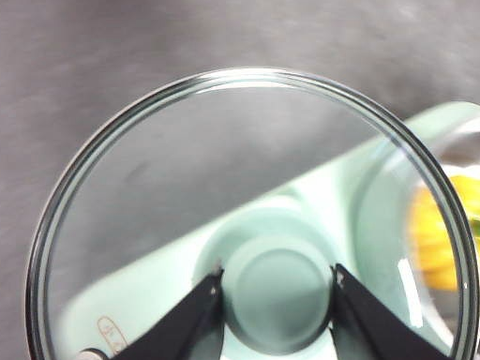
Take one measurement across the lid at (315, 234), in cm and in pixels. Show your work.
True size ≈ 14.6 cm
Edges: (36, 234), (470, 234)
Size in pixels = 470 - 36 = 434 px
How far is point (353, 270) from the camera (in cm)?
27.3
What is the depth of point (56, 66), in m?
0.343
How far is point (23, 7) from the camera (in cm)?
34.5
